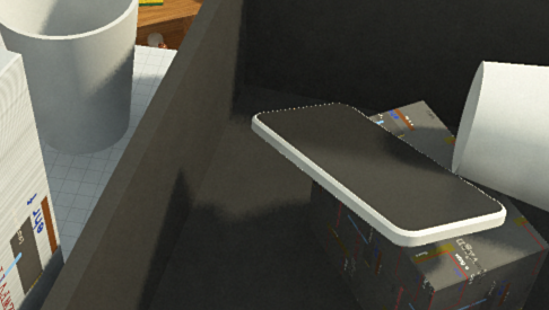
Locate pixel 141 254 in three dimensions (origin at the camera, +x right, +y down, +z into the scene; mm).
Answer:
(-71, 53, 462)

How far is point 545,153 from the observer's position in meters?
0.43

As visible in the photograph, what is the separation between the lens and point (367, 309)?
0.50 metres

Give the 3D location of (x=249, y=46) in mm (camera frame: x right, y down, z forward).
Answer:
(-18, -77, 619)

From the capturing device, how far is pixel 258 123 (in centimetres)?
47.8

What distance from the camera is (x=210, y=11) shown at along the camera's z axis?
20.12 inches

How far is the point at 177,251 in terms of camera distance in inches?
20.95

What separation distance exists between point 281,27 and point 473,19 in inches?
5.07

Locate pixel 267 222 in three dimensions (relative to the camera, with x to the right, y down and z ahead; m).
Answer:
(-0.005, 0.043, 0.552)

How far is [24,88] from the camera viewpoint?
329 millimetres

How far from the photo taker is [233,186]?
0.57 m

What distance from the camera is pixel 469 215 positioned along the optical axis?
40.6cm

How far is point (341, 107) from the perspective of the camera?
20.07 inches
